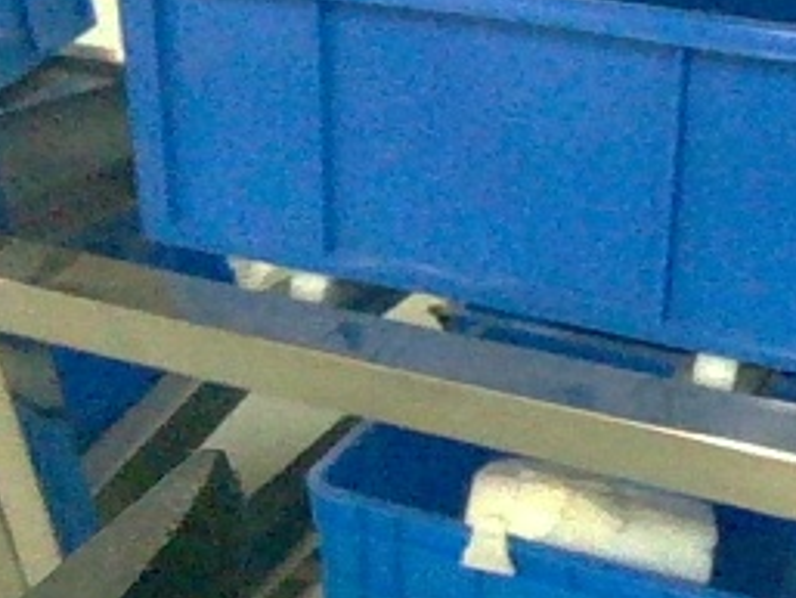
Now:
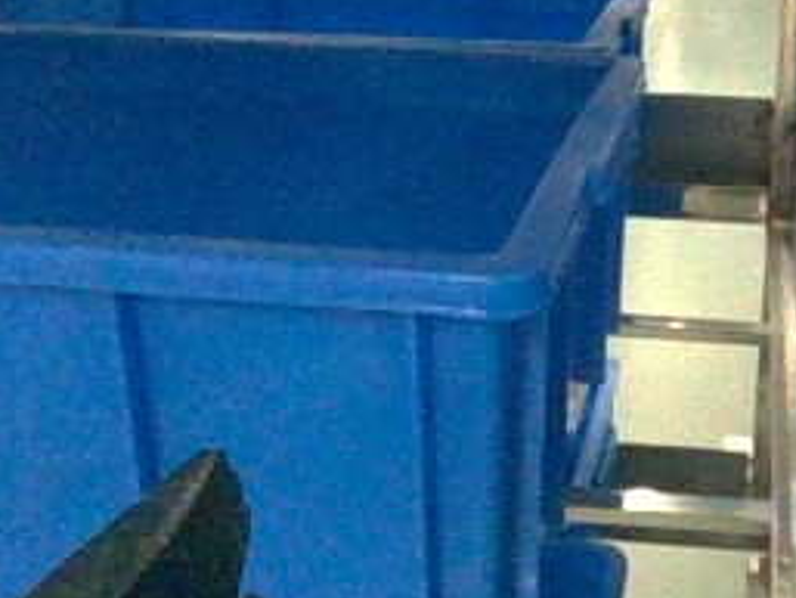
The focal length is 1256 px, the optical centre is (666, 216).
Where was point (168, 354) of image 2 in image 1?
[710, 100]
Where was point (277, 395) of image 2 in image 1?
[783, 136]
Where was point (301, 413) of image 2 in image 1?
out of view
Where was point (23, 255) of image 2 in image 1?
[629, 15]
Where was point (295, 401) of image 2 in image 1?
out of view
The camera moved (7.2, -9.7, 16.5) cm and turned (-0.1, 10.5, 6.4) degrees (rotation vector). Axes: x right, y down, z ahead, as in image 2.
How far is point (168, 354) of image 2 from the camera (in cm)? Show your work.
Same point in image 1: (710, 100)
Lens distortion: small
Corrected for the turn = (710, 100) rotated by (0.1, -10.5, -6.4) degrees = (465, 105)
Parallax in x = 465 - 168 = 297 px
Pixels from centre = 465 - 666 = -201 px
Depth = (focal length * move right - pixels from centre * move ahead) / parallax = (1256 * 7.2 - (-201) * 16.5) / 297 = (9043.2 - (-3316.5)) / 297 = 12359.7 / 297 = 41.6 cm
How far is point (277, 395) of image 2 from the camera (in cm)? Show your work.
Same point in image 1: (783, 136)
Lens distortion: small
Corrected for the turn = (783, 136) rotated by (0.1, -10.5, -6.4) degrees = (543, 134)
Parallax in x = 543 - 277 = 266 px
Pixels from centre = 543 - 666 = -123 px
Depth = (focal length * move right - pixels from centre * move ahead) / parallax = (1256 * 7.2 - (-123) * 16.5) / 266 = (9043.2 - (-2029.5)) / 266 = 11072.7 / 266 = 41.6 cm
